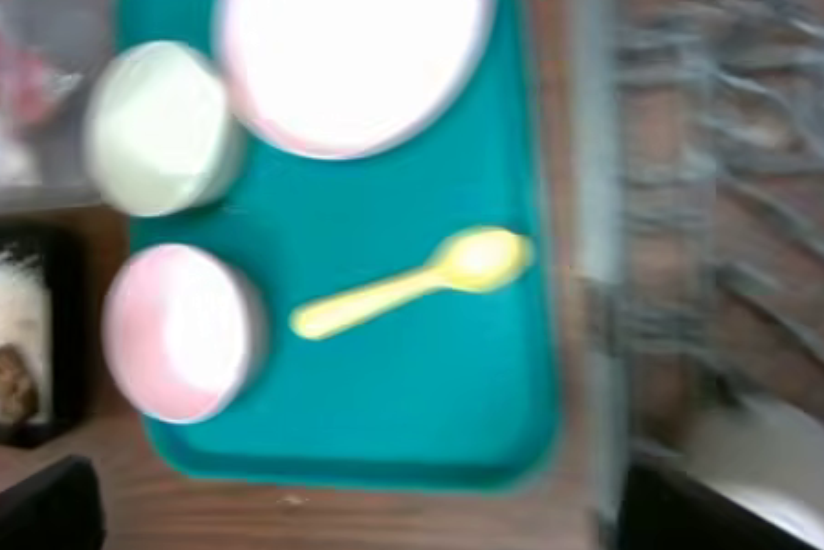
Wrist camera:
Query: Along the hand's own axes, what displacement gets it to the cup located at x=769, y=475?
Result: 0.151 metres right; 0.088 metres down; 0.096 metres forward.
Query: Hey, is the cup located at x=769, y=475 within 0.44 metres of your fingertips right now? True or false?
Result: True.
